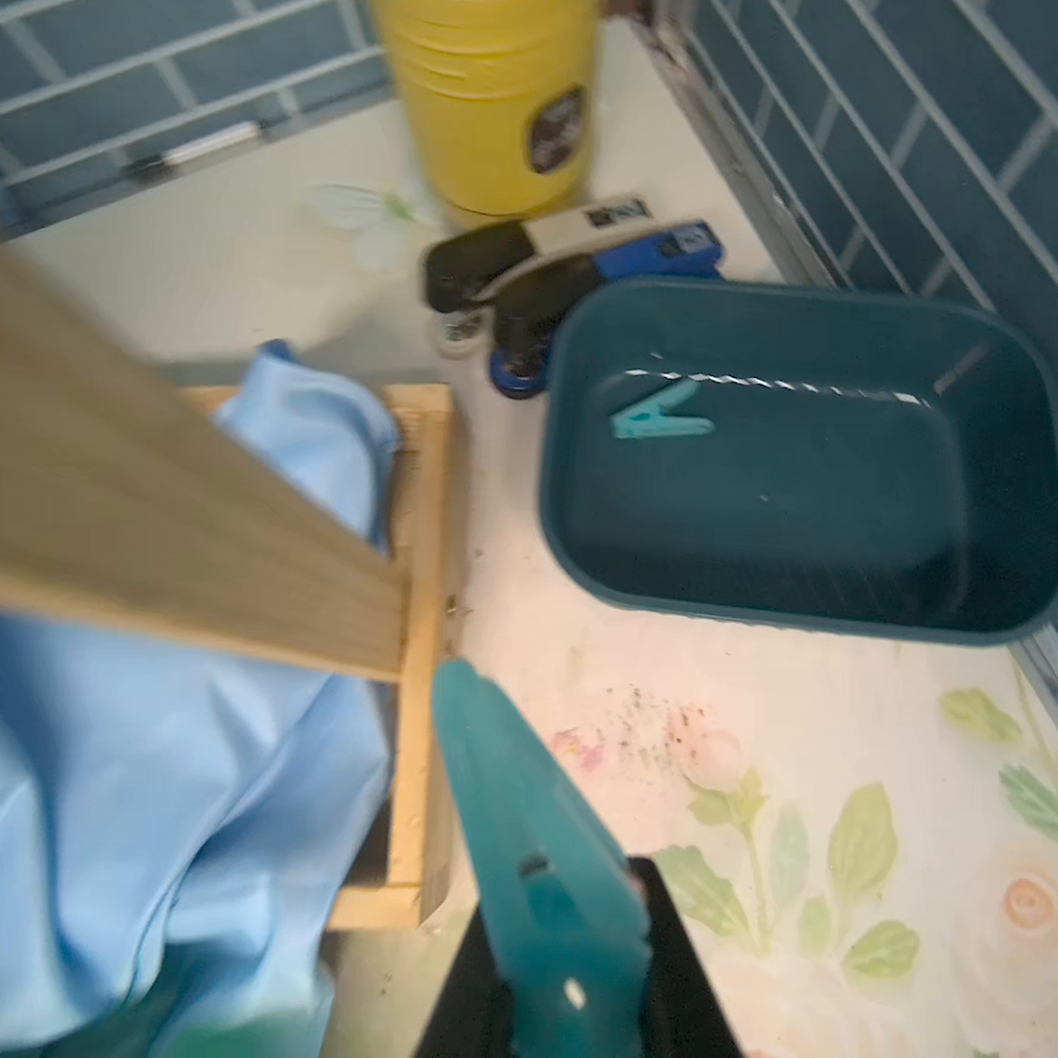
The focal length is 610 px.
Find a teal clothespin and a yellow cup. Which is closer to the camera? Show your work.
Teal clothespin: pixel (644, 420), depth ≈ 37.0 cm
Yellow cup: pixel (493, 52), depth ≈ 27.9 cm
Depths: 27.9 < 37.0
Answer: yellow cup
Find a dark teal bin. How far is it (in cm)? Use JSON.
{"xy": [860, 507], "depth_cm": 36.0}
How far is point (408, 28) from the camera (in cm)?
28.2
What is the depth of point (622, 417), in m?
0.367
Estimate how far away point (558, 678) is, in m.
0.337
